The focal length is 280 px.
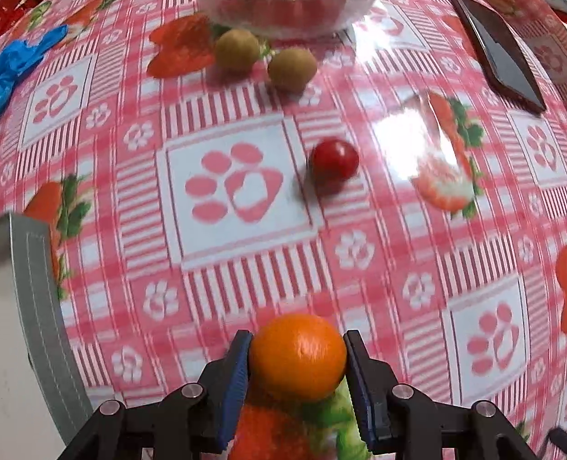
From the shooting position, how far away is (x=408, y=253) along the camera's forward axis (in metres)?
0.13

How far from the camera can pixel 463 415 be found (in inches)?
2.25

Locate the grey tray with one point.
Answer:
(39, 318)

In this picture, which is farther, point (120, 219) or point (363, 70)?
point (363, 70)

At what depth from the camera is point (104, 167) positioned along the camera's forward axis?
13.3cm

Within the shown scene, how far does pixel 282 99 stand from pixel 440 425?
0.16m

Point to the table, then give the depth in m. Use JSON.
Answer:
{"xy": [386, 273], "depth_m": 0.129}

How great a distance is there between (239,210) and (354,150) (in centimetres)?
6.1

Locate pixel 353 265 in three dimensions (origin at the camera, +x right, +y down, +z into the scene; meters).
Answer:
(0.033, 0.016, 0.129)

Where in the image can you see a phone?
(500, 59)

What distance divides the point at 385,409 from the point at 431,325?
75 mm

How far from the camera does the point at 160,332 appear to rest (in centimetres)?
11.8

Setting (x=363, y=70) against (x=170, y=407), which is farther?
(x=363, y=70)

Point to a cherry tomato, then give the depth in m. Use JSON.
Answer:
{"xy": [334, 162], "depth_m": 0.127}

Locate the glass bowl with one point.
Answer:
(281, 13)

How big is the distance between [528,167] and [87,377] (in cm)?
32.3

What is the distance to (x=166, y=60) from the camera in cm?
15.0

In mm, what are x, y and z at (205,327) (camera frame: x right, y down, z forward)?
(-36, 44, 120)

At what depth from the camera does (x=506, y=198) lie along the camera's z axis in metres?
0.14

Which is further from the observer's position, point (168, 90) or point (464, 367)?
point (168, 90)

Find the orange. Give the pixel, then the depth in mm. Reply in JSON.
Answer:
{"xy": [297, 355], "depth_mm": 90}

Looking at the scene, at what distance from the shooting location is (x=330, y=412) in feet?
0.38

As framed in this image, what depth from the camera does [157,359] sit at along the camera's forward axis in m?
0.12
